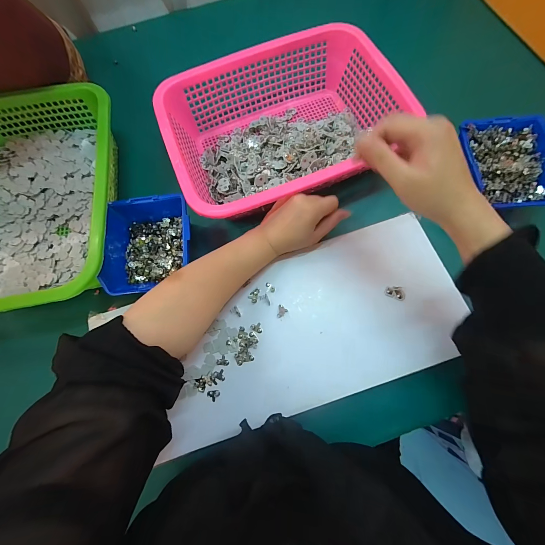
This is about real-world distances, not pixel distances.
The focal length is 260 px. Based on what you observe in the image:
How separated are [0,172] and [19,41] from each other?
8.14 inches

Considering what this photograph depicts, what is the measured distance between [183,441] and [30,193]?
1.506 feet

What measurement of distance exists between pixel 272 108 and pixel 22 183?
449 mm

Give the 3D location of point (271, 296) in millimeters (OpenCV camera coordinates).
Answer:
(-1, 33, 363)

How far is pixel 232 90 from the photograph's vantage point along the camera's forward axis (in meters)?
0.44

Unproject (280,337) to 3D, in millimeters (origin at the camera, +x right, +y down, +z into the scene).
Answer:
(11, 88, 347)

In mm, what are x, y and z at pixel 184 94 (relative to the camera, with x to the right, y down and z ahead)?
(-142, -286, 410)

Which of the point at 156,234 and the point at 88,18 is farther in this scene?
the point at 88,18

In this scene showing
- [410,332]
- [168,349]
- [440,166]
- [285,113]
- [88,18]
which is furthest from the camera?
[88,18]

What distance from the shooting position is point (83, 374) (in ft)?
0.66

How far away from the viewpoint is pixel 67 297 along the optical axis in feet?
1.00

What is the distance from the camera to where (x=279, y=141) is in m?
0.41

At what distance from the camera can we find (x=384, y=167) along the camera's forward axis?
23.5cm

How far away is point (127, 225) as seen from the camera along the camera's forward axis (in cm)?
40.3

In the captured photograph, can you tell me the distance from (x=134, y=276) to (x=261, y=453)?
29.4 centimetres

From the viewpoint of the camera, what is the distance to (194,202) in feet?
1.09

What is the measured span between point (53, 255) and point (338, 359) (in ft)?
1.51

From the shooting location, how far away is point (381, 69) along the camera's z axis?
1.269 feet

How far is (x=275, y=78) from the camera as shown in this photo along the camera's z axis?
0.45 m

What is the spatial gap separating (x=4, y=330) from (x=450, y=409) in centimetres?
65.5

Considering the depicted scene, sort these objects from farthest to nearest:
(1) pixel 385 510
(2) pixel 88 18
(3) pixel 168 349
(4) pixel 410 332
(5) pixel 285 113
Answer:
(2) pixel 88 18 → (5) pixel 285 113 → (4) pixel 410 332 → (3) pixel 168 349 → (1) pixel 385 510

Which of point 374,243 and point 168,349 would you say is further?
point 374,243

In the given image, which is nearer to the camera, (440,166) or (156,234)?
(440,166)
